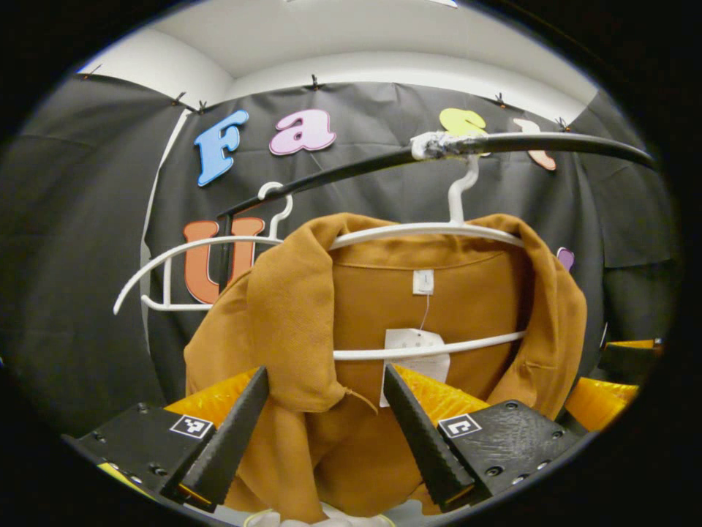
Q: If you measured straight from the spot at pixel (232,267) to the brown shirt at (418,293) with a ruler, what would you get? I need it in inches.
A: 23.3
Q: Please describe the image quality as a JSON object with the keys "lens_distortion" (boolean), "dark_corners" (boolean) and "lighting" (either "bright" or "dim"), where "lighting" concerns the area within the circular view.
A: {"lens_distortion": true, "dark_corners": true, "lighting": "bright"}
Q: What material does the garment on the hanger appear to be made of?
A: Woven or knitted fabric
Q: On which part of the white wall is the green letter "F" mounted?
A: The "F" is blue and is on a black backdrop.
